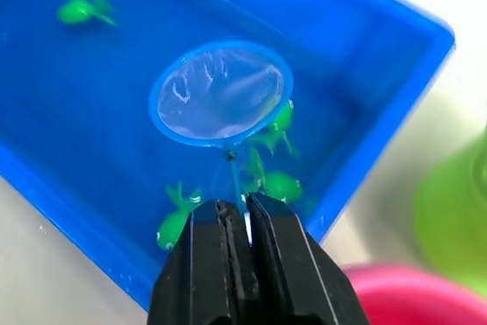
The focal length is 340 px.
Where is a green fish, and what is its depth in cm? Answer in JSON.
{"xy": [77, 11], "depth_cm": 23.7}
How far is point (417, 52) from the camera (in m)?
0.184
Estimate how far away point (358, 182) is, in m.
0.152
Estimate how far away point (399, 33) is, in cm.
18.6
